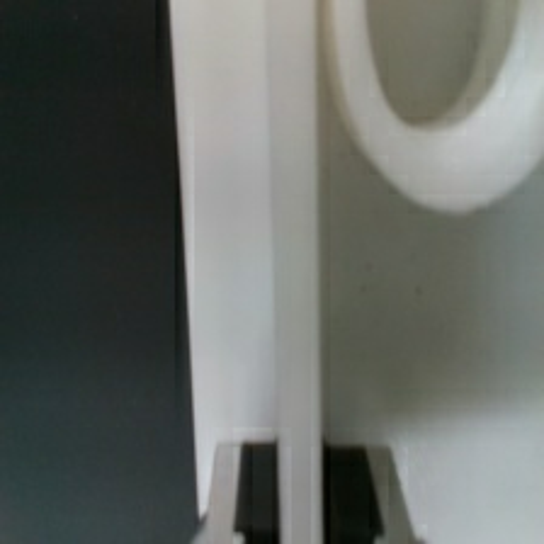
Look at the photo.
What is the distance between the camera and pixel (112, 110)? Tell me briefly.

I'd say 110 mm.

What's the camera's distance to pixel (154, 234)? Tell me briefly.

113 mm, roughly.

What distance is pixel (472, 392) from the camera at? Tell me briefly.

Depth: 107 mm.

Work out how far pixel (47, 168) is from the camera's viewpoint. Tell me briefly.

Approximately 117 mm.

